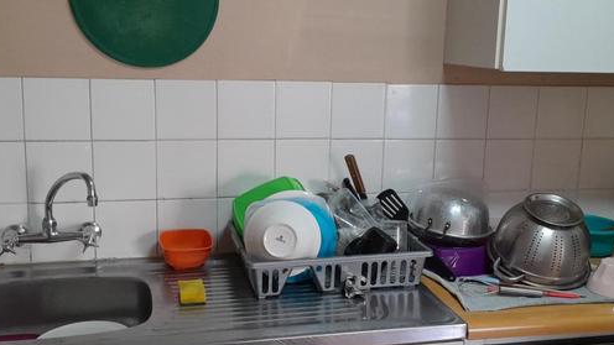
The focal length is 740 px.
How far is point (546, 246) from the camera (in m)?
1.713
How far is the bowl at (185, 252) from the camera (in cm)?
185.1
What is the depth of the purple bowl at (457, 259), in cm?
190.7
